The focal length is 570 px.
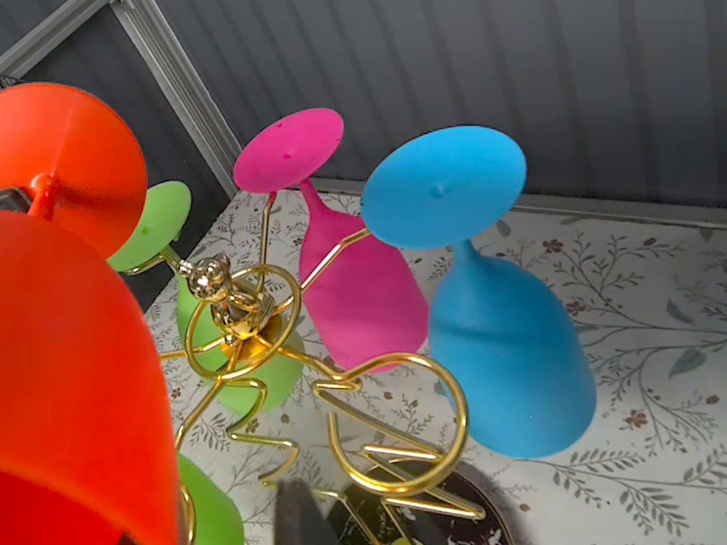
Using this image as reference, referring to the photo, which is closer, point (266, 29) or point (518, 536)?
point (518, 536)

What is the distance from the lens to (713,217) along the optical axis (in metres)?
0.609

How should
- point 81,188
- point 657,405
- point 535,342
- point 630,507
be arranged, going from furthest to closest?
1. point 657,405
2. point 630,507
3. point 535,342
4. point 81,188

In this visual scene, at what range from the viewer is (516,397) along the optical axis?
1.089ft

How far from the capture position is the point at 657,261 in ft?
1.947

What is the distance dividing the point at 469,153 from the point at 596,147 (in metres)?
0.404

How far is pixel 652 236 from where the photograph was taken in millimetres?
612

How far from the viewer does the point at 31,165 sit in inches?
7.32

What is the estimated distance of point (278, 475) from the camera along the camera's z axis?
1.889ft

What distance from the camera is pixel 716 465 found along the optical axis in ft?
1.578

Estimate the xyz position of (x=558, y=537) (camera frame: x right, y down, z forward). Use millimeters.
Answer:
(129, 172, 481)

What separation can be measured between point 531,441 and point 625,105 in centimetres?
36.3

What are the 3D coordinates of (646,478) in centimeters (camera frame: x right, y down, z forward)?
(19.0, 13.2, 48.9)

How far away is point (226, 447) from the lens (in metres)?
0.620

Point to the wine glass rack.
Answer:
(232,299)

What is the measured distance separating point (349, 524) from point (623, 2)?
0.464 meters

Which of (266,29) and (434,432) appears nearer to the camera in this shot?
(434,432)

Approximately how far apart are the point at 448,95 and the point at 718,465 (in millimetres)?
388
